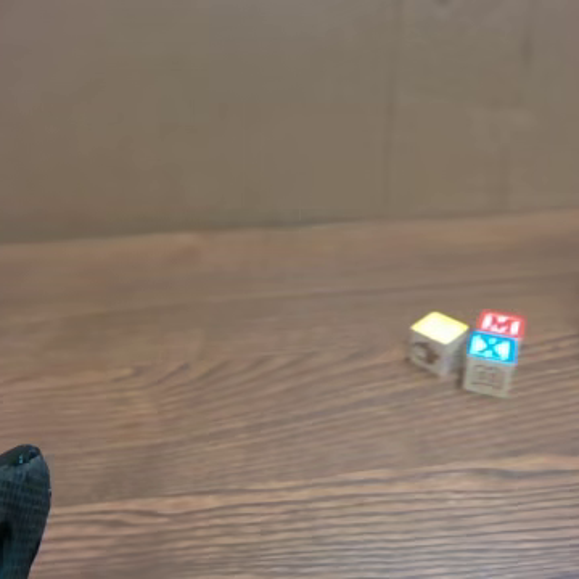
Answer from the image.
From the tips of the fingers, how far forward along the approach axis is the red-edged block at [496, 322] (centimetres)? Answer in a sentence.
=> Along where the gripper points, the separation between its tips and the red-edged block at [496, 322] is 25.9 cm.
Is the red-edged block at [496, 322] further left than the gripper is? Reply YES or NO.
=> NO
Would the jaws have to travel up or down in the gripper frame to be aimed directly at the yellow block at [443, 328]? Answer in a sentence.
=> In the gripper frame, pointing straight at the yellow block at [443, 328] requires the gripper to move down.
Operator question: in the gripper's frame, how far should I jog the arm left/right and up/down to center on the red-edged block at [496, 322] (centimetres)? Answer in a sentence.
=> To line the gripper up with the red-edged block at [496, 322] in its own frame, it should move 13.3 cm right and 11.5 cm down.
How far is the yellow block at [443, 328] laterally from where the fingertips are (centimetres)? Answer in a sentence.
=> The left/right displacement of the yellow block at [443, 328] relative to the tool tip is 9.3 cm right.
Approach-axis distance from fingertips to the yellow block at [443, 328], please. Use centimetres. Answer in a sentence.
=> The axial distance from the jaws to the yellow block at [443, 328] is 25.4 cm.
